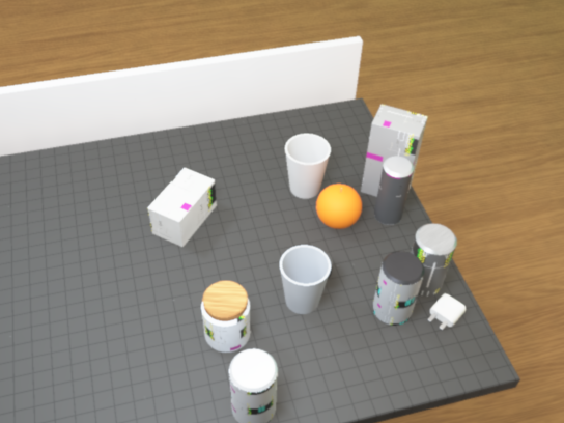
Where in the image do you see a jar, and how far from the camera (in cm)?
[226, 316], 99.2 cm

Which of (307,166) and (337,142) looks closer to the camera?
(307,166)

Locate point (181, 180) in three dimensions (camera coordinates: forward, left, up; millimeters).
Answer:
(1225, 183, 56)

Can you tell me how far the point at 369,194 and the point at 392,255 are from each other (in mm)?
277

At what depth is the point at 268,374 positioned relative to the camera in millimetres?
908

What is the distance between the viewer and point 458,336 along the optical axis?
1099 mm

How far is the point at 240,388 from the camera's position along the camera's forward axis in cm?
89.7

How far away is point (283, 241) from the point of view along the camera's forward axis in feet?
4.023

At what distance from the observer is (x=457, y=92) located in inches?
101.17

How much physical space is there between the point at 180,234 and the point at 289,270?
213 millimetres

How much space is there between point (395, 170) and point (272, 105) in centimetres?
46.9

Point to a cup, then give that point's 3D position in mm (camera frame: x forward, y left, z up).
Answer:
[305, 173], at (1237, -43, 70)

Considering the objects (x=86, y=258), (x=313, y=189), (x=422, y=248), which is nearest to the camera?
(x=422, y=248)

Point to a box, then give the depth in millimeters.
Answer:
(182, 206), 1181 millimeters

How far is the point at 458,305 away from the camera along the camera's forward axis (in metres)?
1.117

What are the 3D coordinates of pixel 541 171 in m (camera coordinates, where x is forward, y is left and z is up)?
(2.289, -0.884, 0.136)

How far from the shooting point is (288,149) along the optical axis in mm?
1261

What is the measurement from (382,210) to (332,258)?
5.18 inches

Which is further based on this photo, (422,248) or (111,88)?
(111,88)

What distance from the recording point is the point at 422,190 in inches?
87.21
